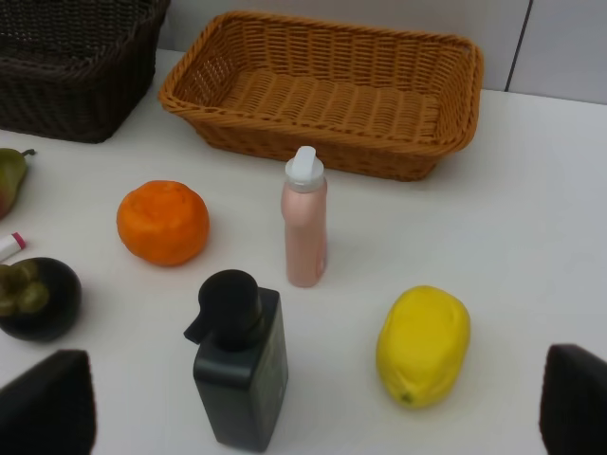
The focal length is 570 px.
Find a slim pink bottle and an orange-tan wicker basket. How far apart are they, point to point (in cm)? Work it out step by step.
Slim pink bottle: at (305, 233), depth ≈ 42.1 cm
Orange-tan wicker basket: at (418, 156), depth ≈ 50.3 cm
Gap across the image ≈ 12.0 cm
Depth gap = 50.3 − 42.1 = 8.2 cm
Straight-line distance = √(gap across the image² + depth gap²) = √(12.0² + 8.2²) = 14.5 cm
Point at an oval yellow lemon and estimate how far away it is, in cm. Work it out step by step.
Location: (424, 346)
Edges: (398, 402), (445, 292)
Apparent size = √((445 − 398)² + (402 − 292)²) = 120 px
Physical size ≈ 8.2 cm
Depth = focal length × physical size / apparent size = 570 × 8.2 / 120 = 39.0 cm
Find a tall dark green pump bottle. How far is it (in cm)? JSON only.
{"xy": [243, 379], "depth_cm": 30.4}
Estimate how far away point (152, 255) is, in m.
0.464
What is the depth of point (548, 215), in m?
0.519
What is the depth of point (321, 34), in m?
0.628
